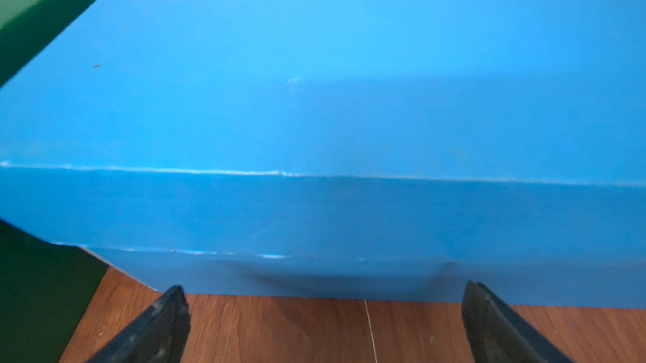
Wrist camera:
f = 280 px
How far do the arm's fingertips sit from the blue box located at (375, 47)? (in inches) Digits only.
3.1
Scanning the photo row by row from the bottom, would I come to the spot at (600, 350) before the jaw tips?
yes
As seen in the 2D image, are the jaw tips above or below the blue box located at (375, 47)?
below
